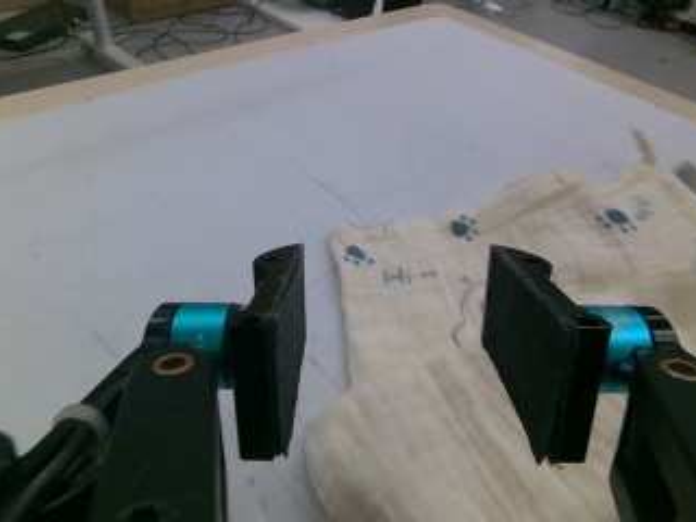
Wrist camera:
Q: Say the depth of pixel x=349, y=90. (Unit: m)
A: 0.381 m
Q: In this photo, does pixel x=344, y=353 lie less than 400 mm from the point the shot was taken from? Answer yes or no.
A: yes
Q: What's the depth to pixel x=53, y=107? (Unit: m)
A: 0.319 m
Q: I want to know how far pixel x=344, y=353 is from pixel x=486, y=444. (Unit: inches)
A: 2.6 in
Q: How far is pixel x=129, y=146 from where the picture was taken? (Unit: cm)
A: 29.5 cm
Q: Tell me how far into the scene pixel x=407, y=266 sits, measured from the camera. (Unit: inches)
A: 9.6 in
